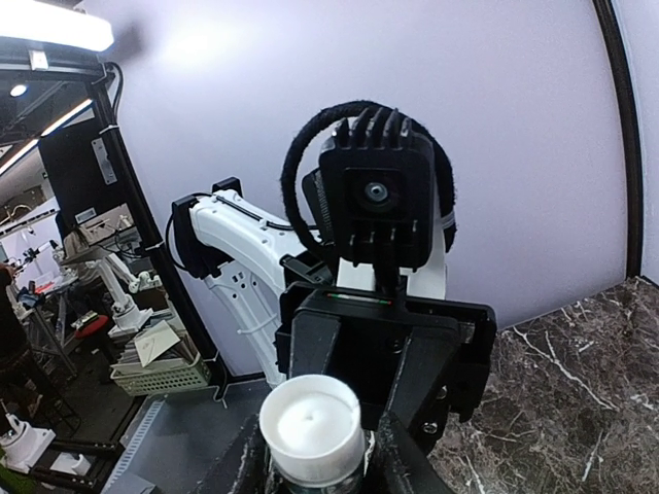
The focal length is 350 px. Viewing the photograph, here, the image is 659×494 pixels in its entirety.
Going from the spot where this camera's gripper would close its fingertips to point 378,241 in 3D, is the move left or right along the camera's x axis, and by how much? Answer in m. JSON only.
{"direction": "right", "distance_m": 0.021}

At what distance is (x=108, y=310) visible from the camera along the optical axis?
2.595 m

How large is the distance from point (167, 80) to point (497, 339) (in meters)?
0.793

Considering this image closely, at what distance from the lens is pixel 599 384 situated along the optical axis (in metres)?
0.409

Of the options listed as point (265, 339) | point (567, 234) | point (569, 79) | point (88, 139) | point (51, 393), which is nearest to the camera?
point (265, 339)

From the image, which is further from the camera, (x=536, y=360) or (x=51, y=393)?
(x=51, y=393)

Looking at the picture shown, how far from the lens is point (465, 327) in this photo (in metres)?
0.142

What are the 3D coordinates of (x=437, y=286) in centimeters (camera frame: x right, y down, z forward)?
(6.0, 2.0, 17.4)

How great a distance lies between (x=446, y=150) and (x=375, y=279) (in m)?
0.489

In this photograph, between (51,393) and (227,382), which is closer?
(227,382)

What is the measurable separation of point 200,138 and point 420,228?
56.9 cm

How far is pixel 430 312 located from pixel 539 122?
59.0 cm

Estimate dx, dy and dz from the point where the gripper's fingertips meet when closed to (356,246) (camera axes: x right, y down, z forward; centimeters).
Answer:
(1.3, -5.2, 3.5)

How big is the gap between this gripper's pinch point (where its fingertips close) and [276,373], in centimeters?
39.5

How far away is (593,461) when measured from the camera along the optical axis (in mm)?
307

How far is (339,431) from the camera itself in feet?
0.214

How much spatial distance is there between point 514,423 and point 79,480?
82.8 centimetres

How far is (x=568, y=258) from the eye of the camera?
0.622 metres

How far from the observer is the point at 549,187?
0.579 meters

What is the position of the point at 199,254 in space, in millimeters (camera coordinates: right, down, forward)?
(-154, 9, 435)

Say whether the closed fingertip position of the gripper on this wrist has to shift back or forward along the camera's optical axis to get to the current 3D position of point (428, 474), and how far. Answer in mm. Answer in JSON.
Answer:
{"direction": "back", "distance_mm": 33}

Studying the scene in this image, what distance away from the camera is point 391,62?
0.529m

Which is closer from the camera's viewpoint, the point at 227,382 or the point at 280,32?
the point at 280,32

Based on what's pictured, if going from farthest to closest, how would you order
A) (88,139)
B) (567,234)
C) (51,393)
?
(51,393) > (88,139) > (567,234)

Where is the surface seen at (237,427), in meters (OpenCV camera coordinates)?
(-0.161, 0.352, 0.618)

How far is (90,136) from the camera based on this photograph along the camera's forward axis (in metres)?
0.667

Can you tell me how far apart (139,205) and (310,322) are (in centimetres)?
60.5
